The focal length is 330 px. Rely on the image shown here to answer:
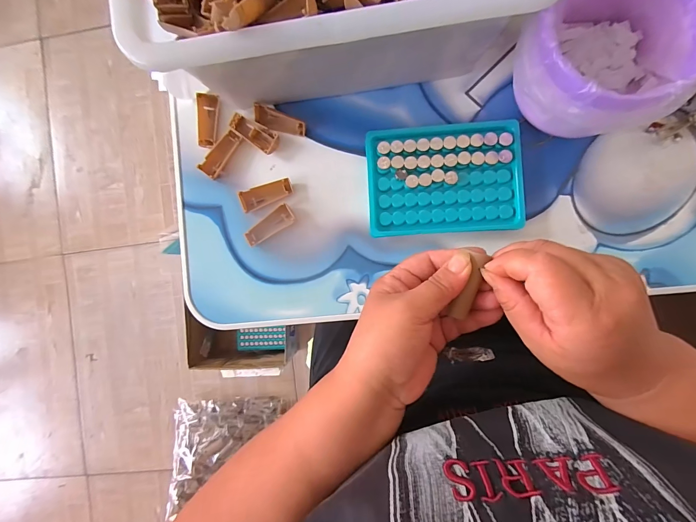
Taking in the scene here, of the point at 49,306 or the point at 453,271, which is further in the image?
the point at 49,306

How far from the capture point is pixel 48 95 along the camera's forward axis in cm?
93.7

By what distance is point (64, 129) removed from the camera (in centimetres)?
93.1

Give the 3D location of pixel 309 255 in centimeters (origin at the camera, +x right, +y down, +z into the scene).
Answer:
(-3.7, -0.5, 31.4)

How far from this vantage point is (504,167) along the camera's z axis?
0.288 m

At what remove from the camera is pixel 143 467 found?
87.1 centimetres

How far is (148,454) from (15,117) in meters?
1.024

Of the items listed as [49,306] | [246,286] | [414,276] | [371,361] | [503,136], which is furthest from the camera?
[49,306]

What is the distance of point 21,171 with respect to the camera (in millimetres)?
929

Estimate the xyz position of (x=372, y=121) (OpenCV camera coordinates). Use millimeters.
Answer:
(23, -132, 311)

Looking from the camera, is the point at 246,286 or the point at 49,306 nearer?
the point at 246,286

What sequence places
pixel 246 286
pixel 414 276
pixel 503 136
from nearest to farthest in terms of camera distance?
pixel 414 276
pixel 503 136
pixel 246 286

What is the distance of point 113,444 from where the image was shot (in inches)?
34.67

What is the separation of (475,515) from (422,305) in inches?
4.39

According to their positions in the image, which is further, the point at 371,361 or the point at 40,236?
the point at 40,236

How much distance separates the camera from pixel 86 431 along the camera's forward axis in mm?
888

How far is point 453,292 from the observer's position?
0.724ft

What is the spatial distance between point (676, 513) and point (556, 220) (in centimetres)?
20.9

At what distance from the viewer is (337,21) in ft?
0.662

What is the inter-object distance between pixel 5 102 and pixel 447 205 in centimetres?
133.4

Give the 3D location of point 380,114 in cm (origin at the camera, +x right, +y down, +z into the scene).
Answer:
(3.1, -13.8, 31.0)

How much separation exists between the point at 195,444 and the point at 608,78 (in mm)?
935
